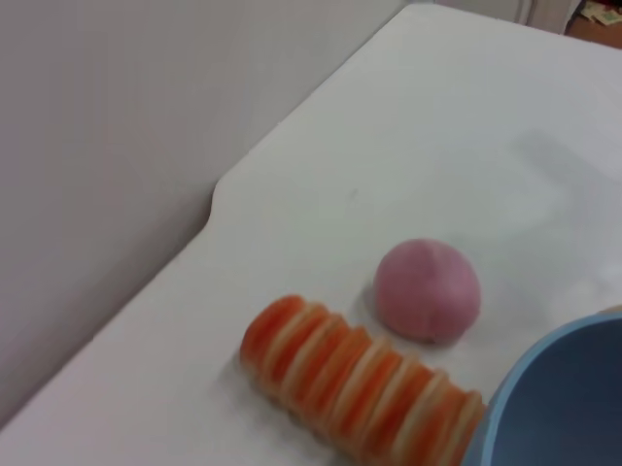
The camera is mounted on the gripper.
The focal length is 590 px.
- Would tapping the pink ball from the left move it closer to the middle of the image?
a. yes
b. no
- b. no
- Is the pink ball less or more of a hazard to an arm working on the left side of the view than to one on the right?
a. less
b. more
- a. less
